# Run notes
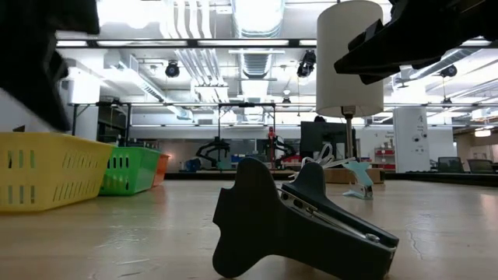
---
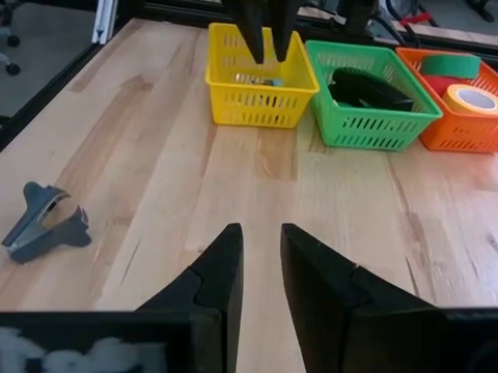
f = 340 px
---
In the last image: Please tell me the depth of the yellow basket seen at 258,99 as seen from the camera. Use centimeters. 33.5
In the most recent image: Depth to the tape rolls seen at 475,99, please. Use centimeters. 36.7
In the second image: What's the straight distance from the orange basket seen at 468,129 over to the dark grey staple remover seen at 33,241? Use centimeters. 40.0
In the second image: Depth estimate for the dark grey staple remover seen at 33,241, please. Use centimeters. 22.1
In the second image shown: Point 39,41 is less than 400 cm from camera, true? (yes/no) Yes.
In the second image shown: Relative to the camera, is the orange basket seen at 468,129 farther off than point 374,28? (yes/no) No.
